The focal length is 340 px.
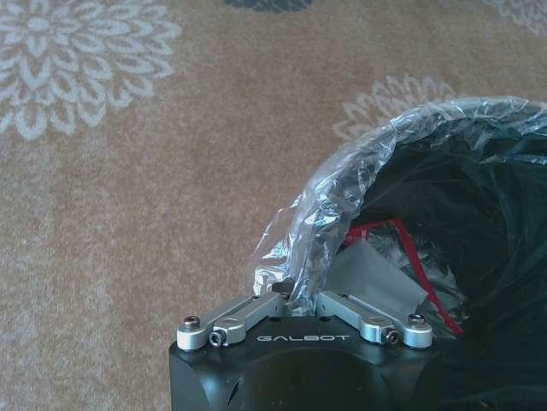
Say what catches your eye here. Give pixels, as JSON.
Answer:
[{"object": "grey scrap", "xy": [376, 277]}]

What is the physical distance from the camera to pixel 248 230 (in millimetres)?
512

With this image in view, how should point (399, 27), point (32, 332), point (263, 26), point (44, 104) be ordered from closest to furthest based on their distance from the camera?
point (32, 332) < point (44, 104) < point (263, 26) < point (399, 27)

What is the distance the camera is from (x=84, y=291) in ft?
1.419

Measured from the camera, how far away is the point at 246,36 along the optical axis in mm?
657

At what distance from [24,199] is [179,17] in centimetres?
42.8

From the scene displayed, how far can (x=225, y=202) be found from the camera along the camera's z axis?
1.710ft

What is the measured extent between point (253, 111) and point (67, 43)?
0.330 m

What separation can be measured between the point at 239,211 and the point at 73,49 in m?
0.395

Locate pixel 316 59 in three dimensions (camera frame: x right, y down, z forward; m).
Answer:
(0.085, -0.304, 0.675)

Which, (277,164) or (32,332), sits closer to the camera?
(32,332)

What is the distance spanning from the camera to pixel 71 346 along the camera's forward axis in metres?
0.407

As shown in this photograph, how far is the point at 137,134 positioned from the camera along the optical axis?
0.529m

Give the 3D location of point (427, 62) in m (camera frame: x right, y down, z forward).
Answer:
(0.343, -0.331, 0.748)

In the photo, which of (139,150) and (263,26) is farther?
(263,26)

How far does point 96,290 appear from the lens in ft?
1.431

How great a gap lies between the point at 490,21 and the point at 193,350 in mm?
1082

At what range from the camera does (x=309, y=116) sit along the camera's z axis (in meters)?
0.618
